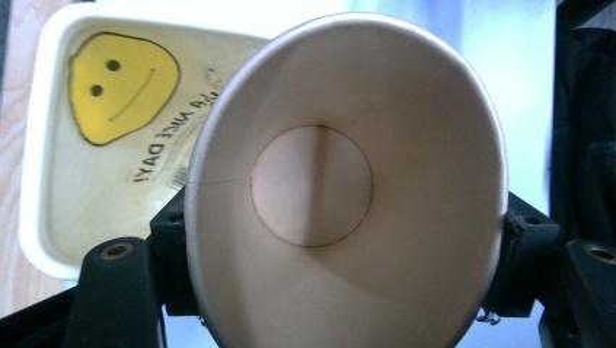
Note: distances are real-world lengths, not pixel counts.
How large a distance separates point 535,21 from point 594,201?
0.208 meters

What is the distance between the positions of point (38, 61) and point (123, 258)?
0.576 feet

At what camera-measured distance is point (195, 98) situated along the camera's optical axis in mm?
252

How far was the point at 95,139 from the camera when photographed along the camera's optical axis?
22.2 cm

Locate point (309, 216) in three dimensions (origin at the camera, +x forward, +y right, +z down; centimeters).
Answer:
(12.6, 0.1, 1.7)

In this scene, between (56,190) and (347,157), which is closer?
(347,157)

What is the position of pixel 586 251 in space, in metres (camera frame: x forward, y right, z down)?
(0.064, 0.057, 0.016)

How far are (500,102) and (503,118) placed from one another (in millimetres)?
18

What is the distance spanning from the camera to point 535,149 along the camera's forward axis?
1.146ft

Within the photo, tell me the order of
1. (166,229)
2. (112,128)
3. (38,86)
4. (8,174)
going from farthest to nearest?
1. (8,174)
2. (112,128)
3. (38,86)
4. (166,229)

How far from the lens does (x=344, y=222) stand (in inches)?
4.95

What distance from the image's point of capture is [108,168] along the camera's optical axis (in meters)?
0.239

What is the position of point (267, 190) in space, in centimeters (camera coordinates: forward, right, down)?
(12.4, -1.6, 0.6)

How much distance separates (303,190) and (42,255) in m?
0.154

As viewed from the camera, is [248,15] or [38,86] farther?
[248,15]

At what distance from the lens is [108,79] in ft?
0.698

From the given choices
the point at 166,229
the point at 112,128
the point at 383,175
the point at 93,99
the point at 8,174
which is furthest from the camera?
the point at 8,174

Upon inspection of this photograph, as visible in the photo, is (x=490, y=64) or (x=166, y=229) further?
(x=490, y=64)

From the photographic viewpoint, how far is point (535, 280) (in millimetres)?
71

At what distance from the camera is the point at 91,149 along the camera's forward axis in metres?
0.219

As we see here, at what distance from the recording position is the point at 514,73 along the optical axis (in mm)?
353

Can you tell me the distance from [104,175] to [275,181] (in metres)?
0.180

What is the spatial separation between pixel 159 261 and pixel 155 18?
165mm
